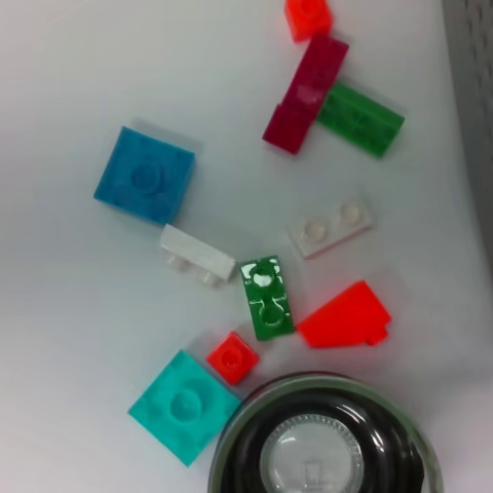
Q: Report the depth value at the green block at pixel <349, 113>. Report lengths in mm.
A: I'd say 254 millimetres.
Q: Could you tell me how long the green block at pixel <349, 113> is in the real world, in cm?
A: close to 3.2 centimetres
